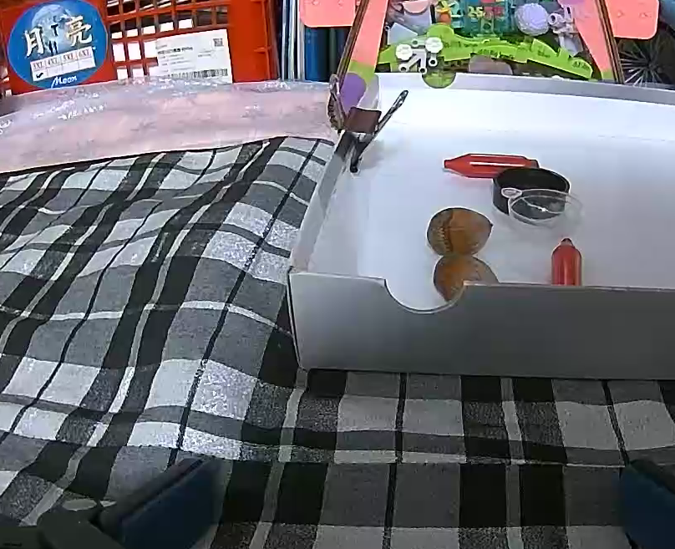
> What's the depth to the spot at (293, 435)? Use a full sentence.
Measured from the camera, the spot at (293, 435) is 16.5 cm away.
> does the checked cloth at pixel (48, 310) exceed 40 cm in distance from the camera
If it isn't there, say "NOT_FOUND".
Nope
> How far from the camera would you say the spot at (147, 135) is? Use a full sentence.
The spot at (147, 135) sits 38.0 cm from the camera.
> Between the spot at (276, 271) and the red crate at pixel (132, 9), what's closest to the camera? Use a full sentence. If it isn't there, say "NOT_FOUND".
Measured from the camera, the closer of the spot at (276, 271) and the red crate at pixel (132, 9) is the spot at (276, 271).
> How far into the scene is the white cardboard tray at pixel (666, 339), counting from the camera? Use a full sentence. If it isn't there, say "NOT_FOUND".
The camera sees the white cardboard tray at pixel (666, 339) at a depth of 16.0 cm.
